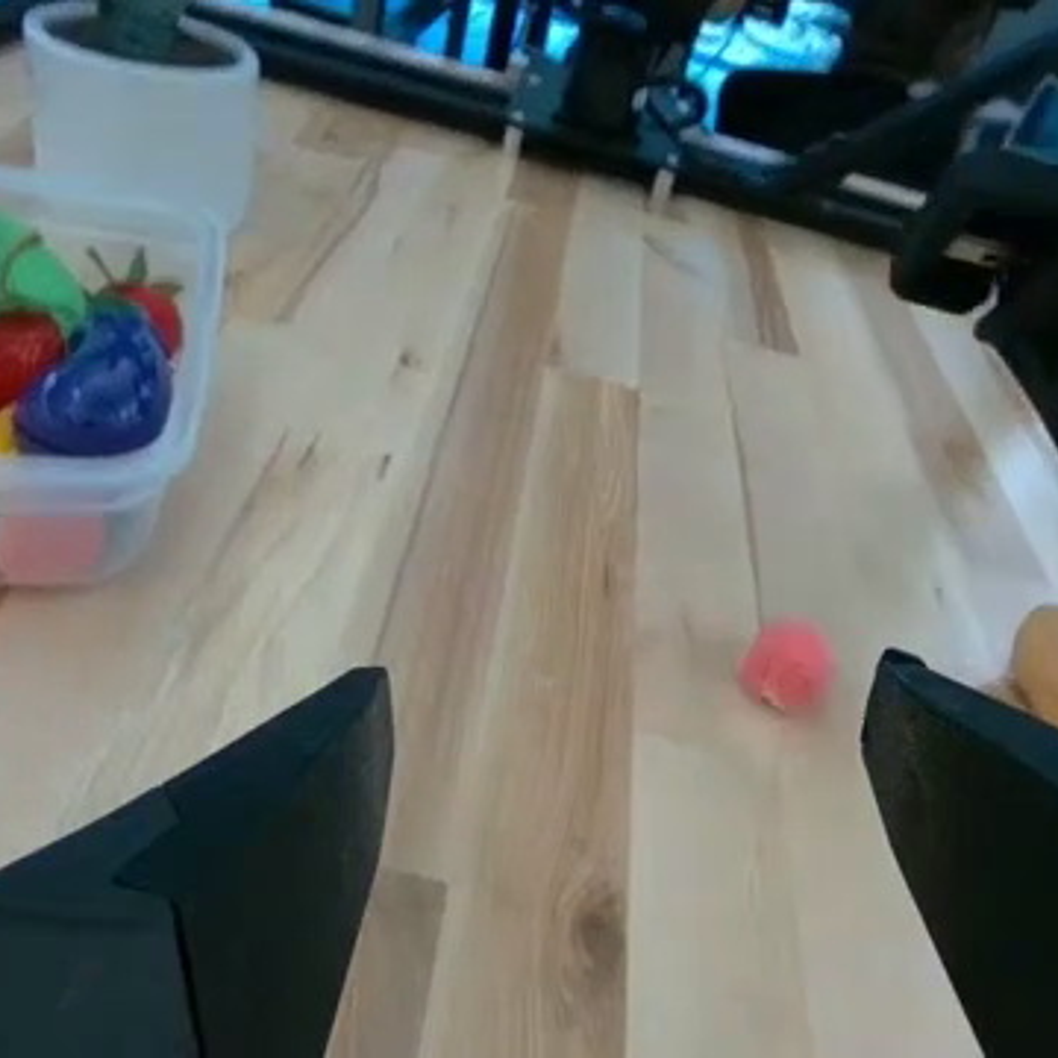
Q1. Roughly where is the small pink ball-shaped toy relative to the camera, in inches? Use x right, y down, z forward for the axes and give x, y, z.
A1. 3.0, 1.6, 11.4

